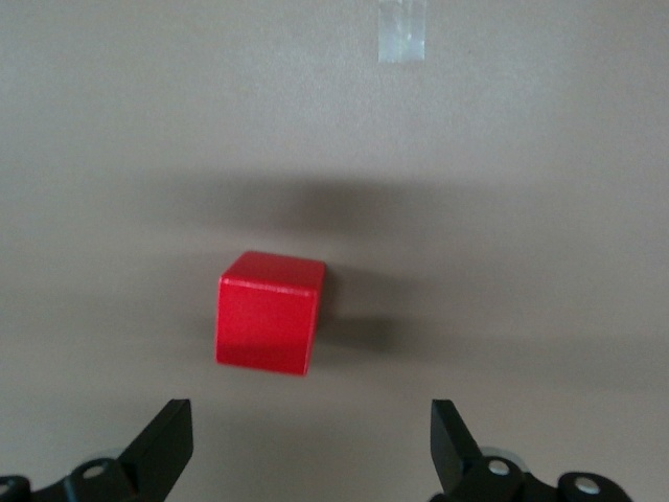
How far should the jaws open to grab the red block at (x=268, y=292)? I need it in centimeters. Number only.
5.0
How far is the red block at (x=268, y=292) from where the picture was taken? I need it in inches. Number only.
7.9
